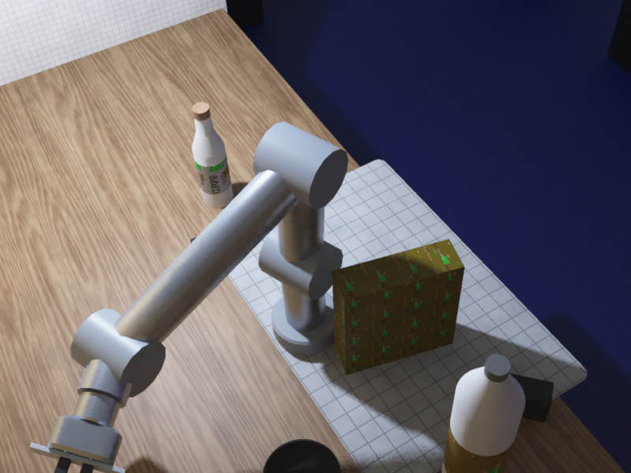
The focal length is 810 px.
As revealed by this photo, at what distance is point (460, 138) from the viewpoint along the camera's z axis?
107.17 inches

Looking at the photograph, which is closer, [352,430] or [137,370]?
[137,370]

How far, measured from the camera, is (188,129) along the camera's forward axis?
173.7 centimetres

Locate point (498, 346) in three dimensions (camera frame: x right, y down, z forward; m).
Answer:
(0.304, 0.183, 1.354)

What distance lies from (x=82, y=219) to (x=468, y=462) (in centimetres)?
88.8

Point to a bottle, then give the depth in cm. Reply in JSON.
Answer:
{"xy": [483, 419], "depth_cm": 100.6}

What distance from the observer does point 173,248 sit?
152.4cm

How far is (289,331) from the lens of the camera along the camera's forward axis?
53.14 inches

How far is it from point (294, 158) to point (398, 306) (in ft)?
0.982

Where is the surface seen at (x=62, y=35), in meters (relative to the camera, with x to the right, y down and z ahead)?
(-0.578, -0.459, 1.857)

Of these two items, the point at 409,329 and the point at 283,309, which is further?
the point at 283,309

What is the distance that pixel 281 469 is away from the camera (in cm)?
122.4

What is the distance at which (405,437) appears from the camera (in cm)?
125.6

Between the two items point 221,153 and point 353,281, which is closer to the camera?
point 353,281

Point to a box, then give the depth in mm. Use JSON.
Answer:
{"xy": [396, 305], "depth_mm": 1223}

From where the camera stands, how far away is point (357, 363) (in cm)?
131.3

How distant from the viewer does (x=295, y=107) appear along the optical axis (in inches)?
69.63

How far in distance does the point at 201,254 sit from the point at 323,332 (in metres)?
0.325

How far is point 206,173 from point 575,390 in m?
1.171
